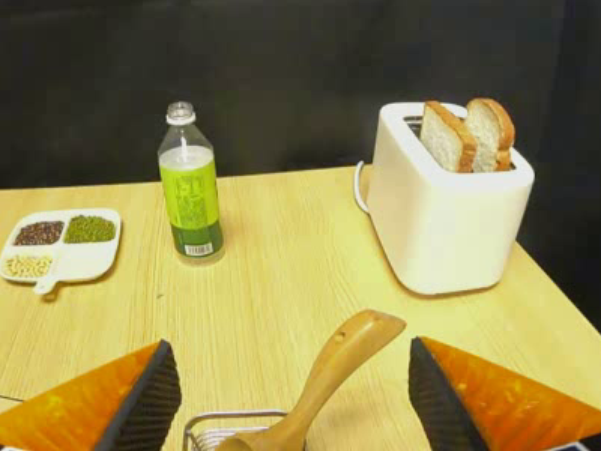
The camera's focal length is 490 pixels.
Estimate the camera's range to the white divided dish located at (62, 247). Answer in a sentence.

From where the picture was taken, the white divided dish located at (62, 247) is about 22.6in away.

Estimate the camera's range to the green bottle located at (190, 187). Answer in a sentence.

From where the picture was taken, the green bottle located at (190, 187) is about 19.9in away.

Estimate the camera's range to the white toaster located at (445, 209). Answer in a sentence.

From where the picture was taken, the white toaster located at (445, 209) is about 17.1in away.

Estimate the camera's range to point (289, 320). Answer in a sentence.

From where the picture was taken, point (289, 320) is about 19.3in away.

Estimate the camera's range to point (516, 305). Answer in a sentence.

From where the picture was taken, point (516, 305) is about 19.1in away.

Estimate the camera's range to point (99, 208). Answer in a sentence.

From where the picture was taken, point (99, 208) is about 26.9in away.

